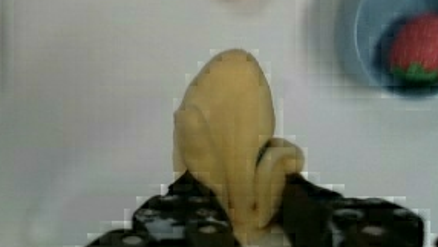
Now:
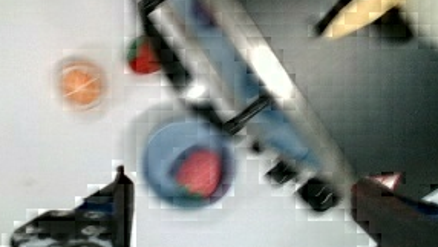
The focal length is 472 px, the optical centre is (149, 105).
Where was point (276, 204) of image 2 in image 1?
out of view
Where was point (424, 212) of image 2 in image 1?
on the gripper
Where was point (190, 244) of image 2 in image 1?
out of view
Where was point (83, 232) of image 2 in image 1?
on the gripper
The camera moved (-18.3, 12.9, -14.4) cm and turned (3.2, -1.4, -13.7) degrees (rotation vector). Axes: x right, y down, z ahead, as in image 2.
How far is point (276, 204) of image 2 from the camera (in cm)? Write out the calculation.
Same point in image 1: out of view, so can't triangulate
Depth ≈ 51.8 cm
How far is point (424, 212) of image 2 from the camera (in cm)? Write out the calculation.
Same point in image 1: it moves with the camera, so can't triangulate
Depth ≈ 12.9 cm
